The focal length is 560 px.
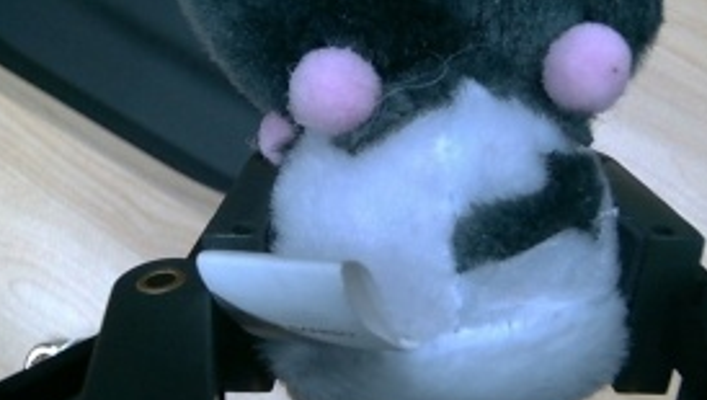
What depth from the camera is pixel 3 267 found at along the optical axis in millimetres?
295

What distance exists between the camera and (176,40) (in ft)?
0.99

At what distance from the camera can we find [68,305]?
0.951 feet

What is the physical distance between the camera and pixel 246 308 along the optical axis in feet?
0.24

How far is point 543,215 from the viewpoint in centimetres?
6.9

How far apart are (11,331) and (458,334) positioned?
291 millimetres

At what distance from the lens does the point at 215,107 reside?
296 millimetres

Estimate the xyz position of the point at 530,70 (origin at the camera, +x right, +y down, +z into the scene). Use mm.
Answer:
(22, -16, 69)

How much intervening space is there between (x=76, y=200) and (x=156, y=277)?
0.25 m

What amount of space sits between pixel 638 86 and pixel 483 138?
26.2 centimetres

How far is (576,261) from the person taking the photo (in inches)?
2.85

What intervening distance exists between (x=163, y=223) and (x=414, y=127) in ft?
0.81

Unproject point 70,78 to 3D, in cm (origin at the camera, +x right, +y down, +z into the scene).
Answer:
(-15.1, -6.5, 30.3)

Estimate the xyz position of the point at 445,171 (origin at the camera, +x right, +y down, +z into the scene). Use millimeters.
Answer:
(11, -3, 68)

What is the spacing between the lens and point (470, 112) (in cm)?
6.8

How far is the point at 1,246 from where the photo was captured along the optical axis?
29.6 centimetres

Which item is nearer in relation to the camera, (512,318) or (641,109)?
(512,318)

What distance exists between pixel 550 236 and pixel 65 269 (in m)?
0.28

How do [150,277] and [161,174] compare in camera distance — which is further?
[161,174]

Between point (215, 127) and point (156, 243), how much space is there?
6.6cm

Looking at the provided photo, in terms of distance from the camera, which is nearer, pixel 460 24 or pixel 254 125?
pixel 460 24
